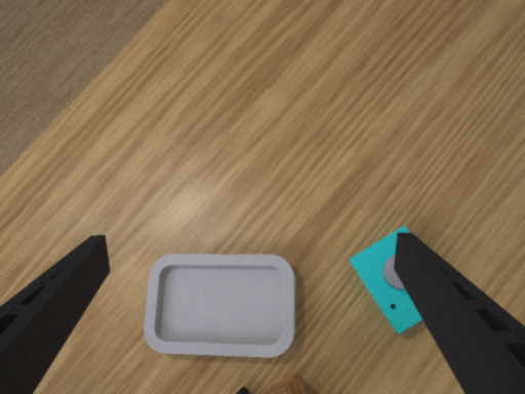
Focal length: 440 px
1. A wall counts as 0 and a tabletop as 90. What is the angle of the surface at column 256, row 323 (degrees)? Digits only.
90
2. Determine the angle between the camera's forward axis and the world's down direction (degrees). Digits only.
18
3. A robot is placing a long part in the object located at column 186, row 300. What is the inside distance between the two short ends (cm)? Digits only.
10.1
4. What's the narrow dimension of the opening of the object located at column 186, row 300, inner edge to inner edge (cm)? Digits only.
6.0
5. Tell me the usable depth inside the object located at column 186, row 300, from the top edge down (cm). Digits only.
0.8
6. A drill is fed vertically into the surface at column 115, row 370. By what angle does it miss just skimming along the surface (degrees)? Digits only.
90
